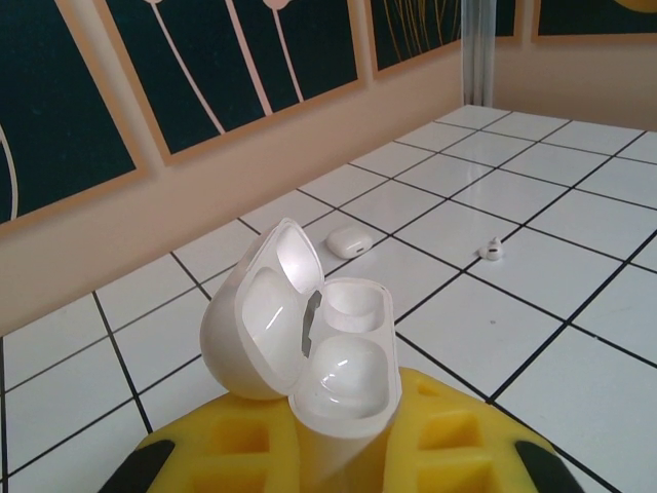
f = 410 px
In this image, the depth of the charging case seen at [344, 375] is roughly 0.083 m.
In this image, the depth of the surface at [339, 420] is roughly 0.070 m.
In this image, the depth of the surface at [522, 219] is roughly 0.441 m.
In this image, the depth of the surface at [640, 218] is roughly 0.406 m.
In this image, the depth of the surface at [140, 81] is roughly 0.443 m.
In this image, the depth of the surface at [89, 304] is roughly 0.461 m.
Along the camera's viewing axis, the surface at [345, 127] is 0.637 m out.
